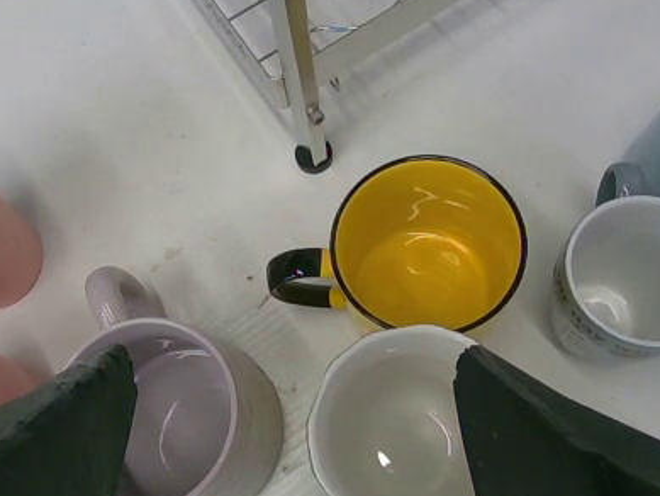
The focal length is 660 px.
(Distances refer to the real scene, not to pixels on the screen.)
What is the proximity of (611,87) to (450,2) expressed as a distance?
0.393 feet

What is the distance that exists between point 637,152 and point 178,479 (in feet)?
1.02

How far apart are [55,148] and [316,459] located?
0.992 ft

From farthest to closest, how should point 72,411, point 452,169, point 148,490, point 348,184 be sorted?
1. point 348,184
2. point 148,490
3. point 452,169
4. point 72,411

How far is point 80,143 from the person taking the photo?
1.440 ft

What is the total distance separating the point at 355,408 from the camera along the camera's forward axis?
0.28 metres

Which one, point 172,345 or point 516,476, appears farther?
point 172,345

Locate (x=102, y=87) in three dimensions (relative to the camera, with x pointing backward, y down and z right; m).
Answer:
(-0.453, -0.110, -0.157)

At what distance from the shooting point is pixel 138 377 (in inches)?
14.42

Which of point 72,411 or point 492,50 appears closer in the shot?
point 72,411

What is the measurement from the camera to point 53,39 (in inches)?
18.58

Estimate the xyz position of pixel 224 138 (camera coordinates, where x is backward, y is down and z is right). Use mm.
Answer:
(-430, -71, -68)

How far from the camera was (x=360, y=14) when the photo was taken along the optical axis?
45.5 centimetres

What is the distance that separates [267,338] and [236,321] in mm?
21

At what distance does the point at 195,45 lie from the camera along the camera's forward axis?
45.8 cm

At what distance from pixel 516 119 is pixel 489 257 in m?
0.11

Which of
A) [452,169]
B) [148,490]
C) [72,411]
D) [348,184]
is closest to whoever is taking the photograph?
[72,411]

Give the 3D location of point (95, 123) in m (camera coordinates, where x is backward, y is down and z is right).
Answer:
(-0.443, -0.084, -0.158)

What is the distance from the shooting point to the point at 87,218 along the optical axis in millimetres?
419

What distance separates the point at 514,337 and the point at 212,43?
27.8 cm

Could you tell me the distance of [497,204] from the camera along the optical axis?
312 mm

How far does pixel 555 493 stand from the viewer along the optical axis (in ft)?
0.31
